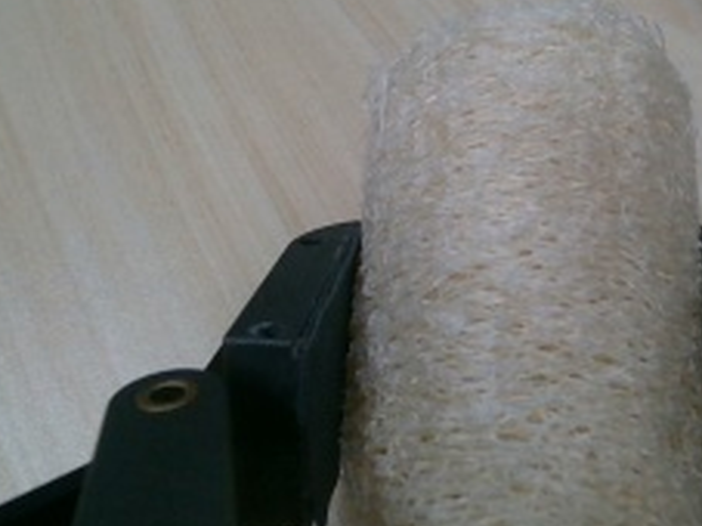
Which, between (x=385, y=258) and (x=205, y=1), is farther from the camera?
(x=205, y=1)

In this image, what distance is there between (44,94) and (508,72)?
0.14 metres

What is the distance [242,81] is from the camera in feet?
0.54

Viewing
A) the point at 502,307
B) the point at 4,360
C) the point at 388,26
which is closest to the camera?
the point at 502,307

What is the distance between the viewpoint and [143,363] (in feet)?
0.45

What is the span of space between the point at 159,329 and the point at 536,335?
98mm

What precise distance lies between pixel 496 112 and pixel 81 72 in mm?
136

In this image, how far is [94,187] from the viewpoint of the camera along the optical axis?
0.16 meters

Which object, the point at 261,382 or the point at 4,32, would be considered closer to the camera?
the point at 261,382

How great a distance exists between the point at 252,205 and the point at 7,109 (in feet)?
0.22

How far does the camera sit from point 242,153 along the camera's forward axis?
0.16 meters

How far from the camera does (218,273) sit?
0.14 meters

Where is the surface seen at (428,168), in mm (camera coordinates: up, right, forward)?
(10, 8, 70)

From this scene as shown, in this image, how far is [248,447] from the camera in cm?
7.1

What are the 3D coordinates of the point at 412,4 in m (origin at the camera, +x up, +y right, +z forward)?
(0.067, 0.016, 0.170)

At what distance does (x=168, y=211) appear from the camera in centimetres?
15.2

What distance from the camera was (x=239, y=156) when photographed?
156 millimetres

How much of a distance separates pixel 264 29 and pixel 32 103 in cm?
5.7

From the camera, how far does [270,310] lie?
0.07 metres

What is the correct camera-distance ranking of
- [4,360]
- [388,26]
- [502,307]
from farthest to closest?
[388,26], [4,360], [502,307]

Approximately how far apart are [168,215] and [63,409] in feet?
0.14

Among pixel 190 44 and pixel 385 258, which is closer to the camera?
pixel 385 258

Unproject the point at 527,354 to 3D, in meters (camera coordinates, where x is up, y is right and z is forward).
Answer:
(-0.008, 0.016, 0.058)
